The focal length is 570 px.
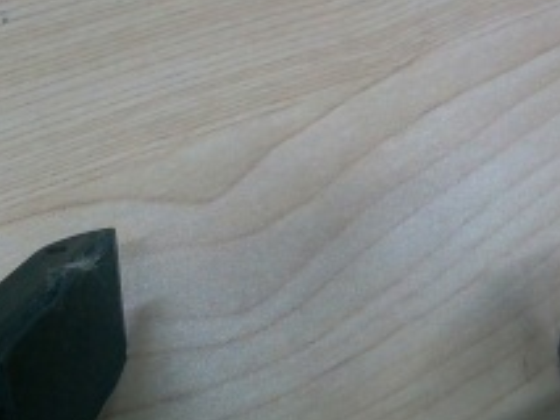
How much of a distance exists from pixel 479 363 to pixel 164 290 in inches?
2.33

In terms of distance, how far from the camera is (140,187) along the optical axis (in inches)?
4.71

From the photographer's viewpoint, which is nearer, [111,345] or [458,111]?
[111,345]

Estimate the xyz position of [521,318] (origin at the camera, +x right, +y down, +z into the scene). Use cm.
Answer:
(4.5, 2.0, 10.3)

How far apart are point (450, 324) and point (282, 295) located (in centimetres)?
3.1

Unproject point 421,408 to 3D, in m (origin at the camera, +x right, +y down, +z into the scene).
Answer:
(0.024, 0.034, 0.095)

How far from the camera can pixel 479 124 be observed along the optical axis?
0.126m

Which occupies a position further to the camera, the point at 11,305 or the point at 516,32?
the point at 516,32

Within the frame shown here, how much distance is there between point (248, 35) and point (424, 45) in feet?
0.139

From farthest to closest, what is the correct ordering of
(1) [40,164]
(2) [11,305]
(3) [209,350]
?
(1) [40,164] → (3) [209,350] → (2) [11,305]

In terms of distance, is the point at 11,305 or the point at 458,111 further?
the point at 458,111

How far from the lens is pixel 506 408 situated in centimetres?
9.5

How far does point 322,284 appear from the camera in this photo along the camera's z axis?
0.353 ft

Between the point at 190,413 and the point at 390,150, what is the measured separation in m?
0.067

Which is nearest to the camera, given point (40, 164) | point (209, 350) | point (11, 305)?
point (11, 305)

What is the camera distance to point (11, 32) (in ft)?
0.472

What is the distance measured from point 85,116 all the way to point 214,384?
0.068 metres

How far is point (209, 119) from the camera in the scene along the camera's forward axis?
12.9 cm

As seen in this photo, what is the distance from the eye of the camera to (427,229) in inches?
4.45

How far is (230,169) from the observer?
0.399ft

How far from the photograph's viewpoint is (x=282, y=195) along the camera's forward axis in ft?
0.387

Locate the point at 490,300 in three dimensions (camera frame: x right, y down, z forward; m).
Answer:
(0.039, 0.017, 0.105)

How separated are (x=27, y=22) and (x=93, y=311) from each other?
9.7 centimetres
